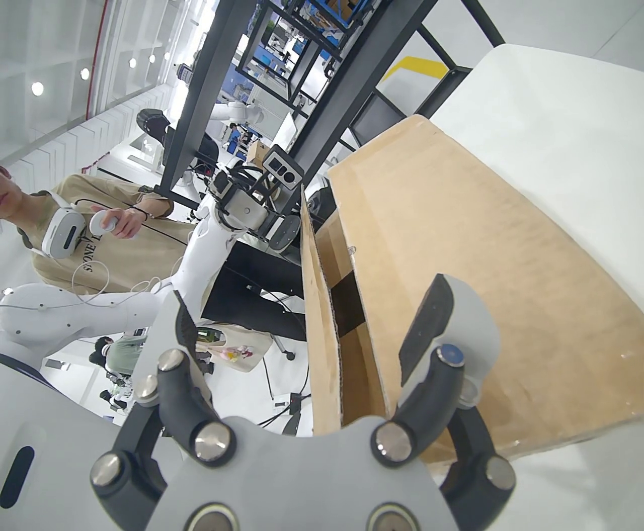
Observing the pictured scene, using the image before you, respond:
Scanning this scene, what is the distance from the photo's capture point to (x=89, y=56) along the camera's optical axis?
319.5 cm

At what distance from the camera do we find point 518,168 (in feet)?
1.02

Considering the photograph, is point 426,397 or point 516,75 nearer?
point 426,397

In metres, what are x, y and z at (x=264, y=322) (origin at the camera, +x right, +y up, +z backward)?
(-0.200, -0.227, -0.898)

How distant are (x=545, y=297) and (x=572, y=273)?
0.064 ft

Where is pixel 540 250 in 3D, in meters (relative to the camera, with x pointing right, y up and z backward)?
(0.134, 0.006, -0.140)

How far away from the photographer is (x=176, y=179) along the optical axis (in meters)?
0.67

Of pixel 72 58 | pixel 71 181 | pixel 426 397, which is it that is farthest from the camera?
pixel 72 58

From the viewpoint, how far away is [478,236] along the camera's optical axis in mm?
157

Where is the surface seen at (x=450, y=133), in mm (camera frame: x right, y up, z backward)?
(248, 240, -443)

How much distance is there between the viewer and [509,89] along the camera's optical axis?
1.195 feet

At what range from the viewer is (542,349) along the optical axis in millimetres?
119

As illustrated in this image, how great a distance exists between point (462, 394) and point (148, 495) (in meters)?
0.09

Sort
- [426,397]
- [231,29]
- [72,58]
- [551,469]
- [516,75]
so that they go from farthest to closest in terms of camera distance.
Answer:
1. [72,58]
2. [231,29]
3. [516,75]
4. [551,469]
5. [426,397]

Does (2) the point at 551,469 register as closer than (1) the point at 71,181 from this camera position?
Yes

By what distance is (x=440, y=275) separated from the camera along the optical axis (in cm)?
9.2

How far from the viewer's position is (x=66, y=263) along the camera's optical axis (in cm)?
66.2

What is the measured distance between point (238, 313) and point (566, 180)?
87.3cm

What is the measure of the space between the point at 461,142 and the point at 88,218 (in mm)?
985

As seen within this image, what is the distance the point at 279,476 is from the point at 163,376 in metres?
0.04

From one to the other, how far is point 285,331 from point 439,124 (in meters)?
0.81

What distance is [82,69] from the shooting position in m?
3.17

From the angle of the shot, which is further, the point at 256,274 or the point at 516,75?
the point at 256,274
